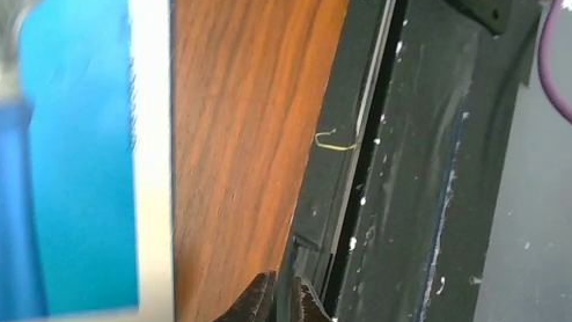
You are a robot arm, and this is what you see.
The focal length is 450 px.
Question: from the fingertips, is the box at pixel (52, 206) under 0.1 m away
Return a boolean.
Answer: True

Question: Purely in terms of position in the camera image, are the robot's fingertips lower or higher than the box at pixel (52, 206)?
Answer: Lower

